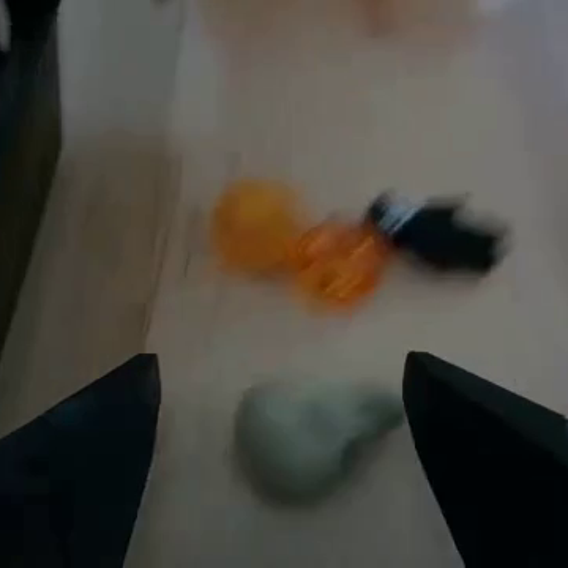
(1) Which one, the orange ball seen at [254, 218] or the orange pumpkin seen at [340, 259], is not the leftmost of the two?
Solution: the orange pumpkin
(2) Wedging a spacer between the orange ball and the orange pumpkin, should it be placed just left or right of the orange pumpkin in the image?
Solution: left
